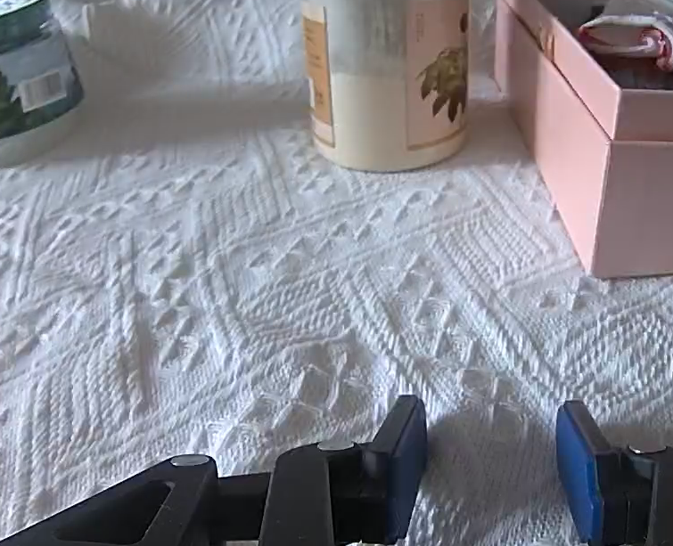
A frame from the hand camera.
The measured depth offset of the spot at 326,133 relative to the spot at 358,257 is 4.8 centimetres.
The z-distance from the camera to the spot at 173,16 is 40.4 centimetres.
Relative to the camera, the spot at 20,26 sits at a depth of 29.9 centimetres.
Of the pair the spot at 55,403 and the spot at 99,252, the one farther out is the spot at 99,252.
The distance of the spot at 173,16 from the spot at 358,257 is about 26.5 centimetres.
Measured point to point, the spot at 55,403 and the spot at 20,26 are 21.4 centimetres apart.
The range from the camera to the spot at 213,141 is 31.9 centimetres.
